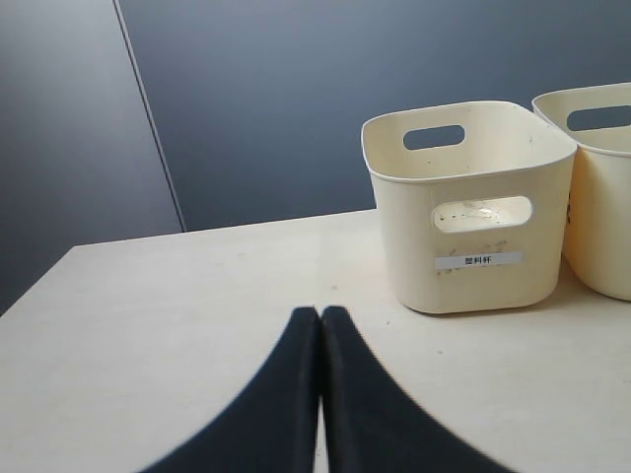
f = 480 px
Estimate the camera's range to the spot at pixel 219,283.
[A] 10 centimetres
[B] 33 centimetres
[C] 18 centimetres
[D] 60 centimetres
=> [D] 60 centimetres
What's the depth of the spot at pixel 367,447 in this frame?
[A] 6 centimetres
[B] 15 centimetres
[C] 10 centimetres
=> [A] 6 centimetres
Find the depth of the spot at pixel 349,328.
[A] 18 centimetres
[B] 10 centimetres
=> [B] 10 centimetres
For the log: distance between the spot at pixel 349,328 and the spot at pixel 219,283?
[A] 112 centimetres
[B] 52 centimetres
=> [B] 52 centimetres
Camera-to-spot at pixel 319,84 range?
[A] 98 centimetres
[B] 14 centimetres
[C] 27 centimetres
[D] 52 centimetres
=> [A] 98 centimetres
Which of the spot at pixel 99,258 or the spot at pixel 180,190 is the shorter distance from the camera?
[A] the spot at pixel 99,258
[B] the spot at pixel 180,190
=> [A] the spot at pixel 99,258
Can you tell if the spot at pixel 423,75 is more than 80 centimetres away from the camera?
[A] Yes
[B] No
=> [A] Yes
